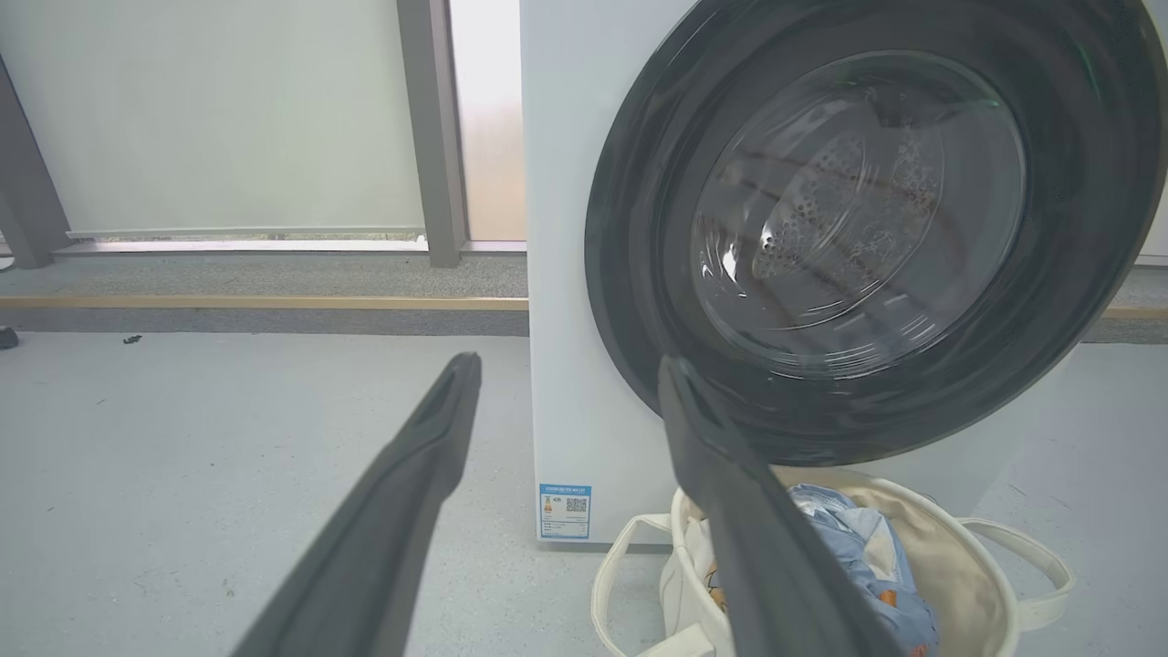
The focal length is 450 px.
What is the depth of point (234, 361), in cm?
112.9
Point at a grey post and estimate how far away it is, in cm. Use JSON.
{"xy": [430, 128], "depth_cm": 120.7}
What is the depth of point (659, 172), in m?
0.386
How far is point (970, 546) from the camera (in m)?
0.429
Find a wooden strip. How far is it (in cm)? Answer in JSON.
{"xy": [255, 302], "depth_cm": 120.7}
